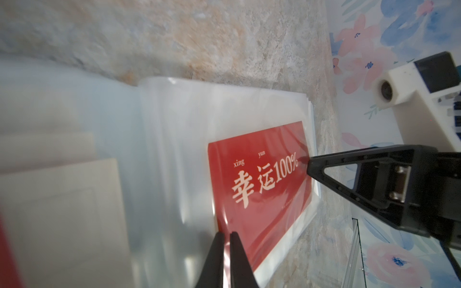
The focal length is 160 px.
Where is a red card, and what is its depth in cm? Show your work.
Pixel: (258, 162)
Edges: (253, 132), (273, 247)
Size in pixels = sqrt((273 - 253)^2 + (247 - 132)^2) = 117 px
True size: about 9.3 cm
Distance = focal length * true size / size in pixels = 160 * 9.3 / 117 = 12.7 cm
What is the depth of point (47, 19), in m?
0.063
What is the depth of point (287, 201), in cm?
15.8
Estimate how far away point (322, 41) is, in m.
0.310
